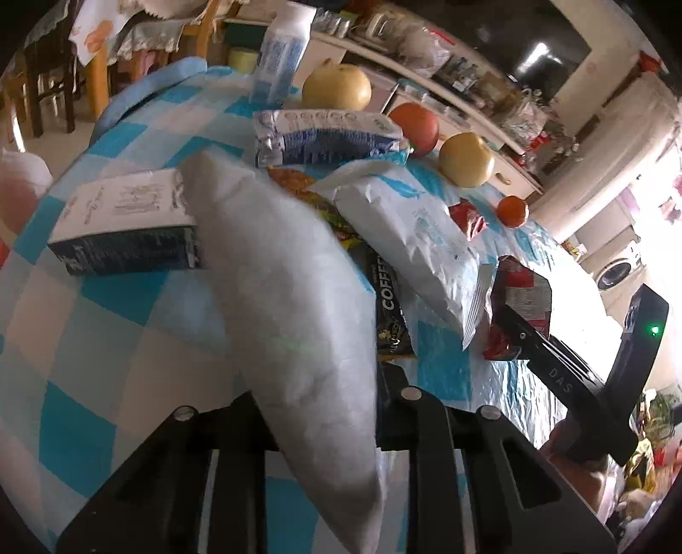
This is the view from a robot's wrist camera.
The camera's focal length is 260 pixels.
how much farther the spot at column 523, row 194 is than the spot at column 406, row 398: 1.284 meters
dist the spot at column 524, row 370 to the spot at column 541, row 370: 0.107 meters
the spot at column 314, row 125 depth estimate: 0.186 meters
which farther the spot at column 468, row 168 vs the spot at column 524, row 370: the spot at column 468, row 168
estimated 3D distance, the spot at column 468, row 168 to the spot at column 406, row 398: 0.326 meters
